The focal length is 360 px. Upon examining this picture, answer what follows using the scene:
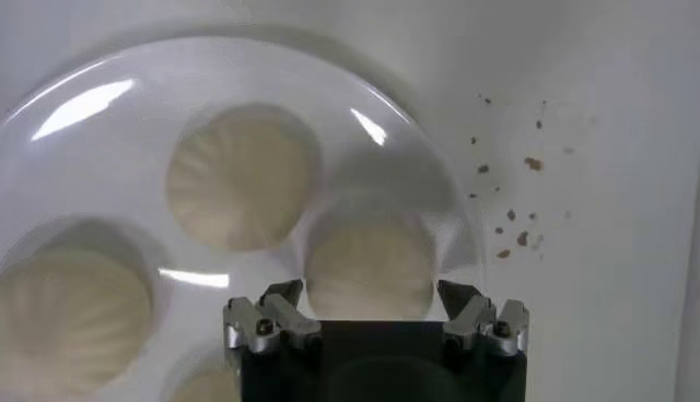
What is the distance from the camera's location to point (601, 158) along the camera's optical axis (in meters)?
0.272

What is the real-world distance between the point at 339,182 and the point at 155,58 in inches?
5.04

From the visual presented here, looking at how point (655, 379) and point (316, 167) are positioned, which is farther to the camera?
point (655, 379)

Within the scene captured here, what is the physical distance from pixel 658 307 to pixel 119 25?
43.7 cm

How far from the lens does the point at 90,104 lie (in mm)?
198

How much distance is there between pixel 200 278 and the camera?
22.7 cm

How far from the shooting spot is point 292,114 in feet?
0.728

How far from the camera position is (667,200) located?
282 millimetres

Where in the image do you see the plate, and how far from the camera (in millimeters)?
[132,121], 207 millimeters

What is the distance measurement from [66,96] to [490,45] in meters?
0.269

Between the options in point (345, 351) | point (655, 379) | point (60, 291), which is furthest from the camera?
point (655, 379)

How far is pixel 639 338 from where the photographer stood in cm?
28.1

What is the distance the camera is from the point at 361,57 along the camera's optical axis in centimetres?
24.1

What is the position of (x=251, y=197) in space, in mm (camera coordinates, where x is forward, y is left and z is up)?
(218, 63, 3)

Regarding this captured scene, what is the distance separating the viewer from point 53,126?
0.196m

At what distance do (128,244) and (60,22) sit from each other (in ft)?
0.455

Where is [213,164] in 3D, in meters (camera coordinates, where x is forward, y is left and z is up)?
(0.215, 0.084, 0.023)

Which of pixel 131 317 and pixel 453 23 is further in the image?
pixel 453 23
